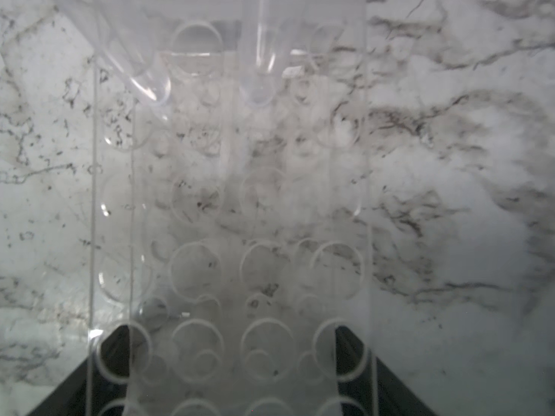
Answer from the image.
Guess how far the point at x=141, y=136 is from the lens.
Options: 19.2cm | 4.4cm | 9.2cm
9.2cm
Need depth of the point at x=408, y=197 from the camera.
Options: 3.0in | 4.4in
4.4in
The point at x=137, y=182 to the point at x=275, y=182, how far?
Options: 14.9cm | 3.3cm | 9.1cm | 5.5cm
5.5cm
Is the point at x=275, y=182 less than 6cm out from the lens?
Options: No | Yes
No
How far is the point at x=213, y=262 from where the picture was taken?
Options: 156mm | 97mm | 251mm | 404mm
97mm
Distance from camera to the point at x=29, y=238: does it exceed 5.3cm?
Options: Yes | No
Yes
